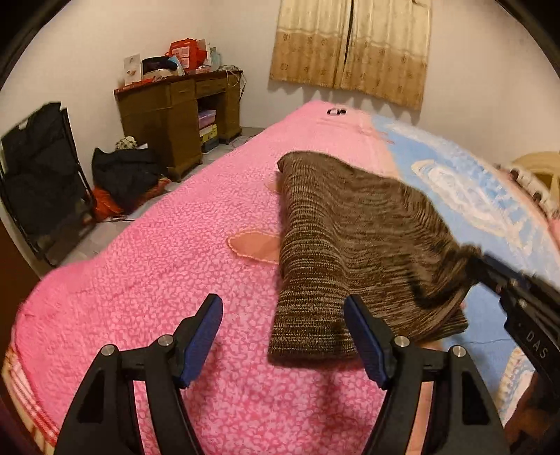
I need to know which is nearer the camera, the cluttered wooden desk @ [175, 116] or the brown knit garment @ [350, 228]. The brown knit garment.
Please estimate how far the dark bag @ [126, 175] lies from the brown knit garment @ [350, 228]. My estimate is 1.36 m.
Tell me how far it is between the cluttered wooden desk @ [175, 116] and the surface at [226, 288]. Somewhere around 1.40 m.
